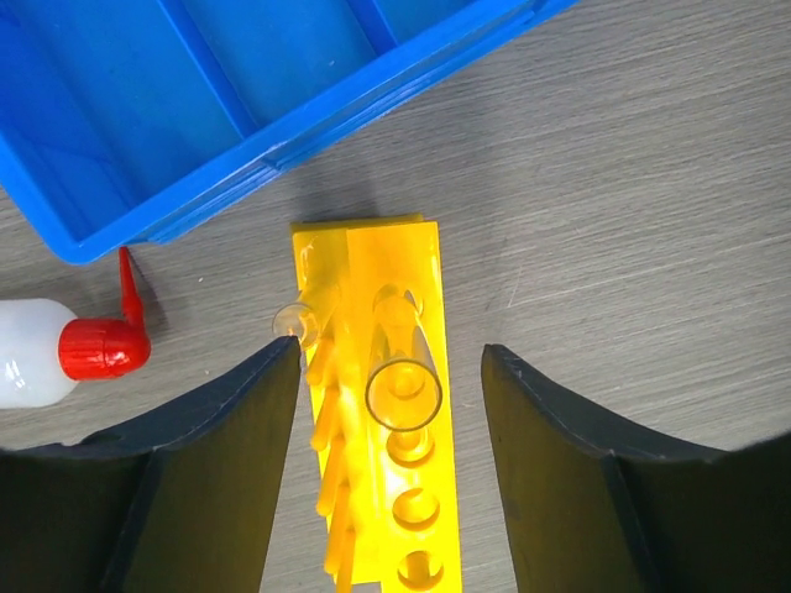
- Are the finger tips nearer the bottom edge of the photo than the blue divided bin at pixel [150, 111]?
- Yes.
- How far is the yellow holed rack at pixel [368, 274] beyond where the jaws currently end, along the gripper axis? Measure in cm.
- It's 5.5 cm.
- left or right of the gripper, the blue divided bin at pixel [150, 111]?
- Left, I think.
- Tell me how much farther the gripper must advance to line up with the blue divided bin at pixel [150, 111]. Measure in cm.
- 17.1 cm from the fingertips.
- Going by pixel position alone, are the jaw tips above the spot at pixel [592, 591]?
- Yes.
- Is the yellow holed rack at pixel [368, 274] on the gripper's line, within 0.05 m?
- Yes
